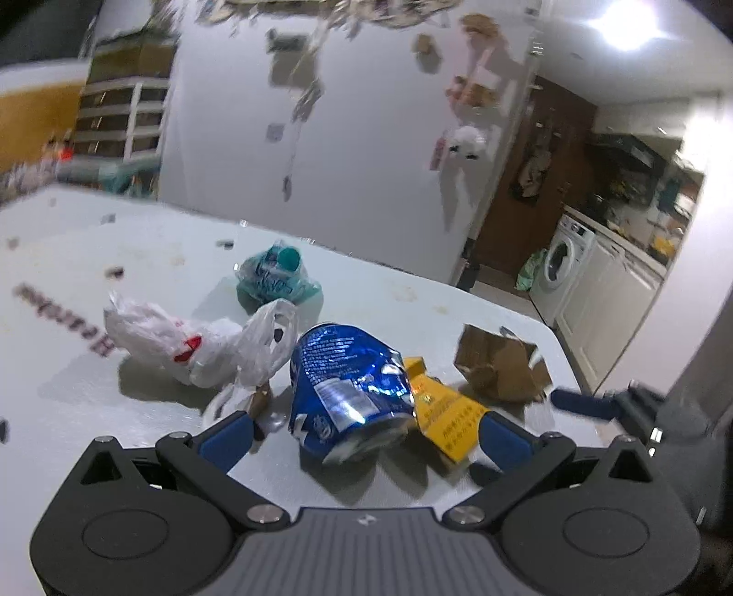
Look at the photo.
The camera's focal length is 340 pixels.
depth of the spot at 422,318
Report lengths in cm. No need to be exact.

43

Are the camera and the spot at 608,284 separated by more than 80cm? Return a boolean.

True

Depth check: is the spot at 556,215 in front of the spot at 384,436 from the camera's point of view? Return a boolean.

False

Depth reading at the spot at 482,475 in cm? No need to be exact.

25

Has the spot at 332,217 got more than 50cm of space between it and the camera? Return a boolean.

True

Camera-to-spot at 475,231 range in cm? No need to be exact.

100

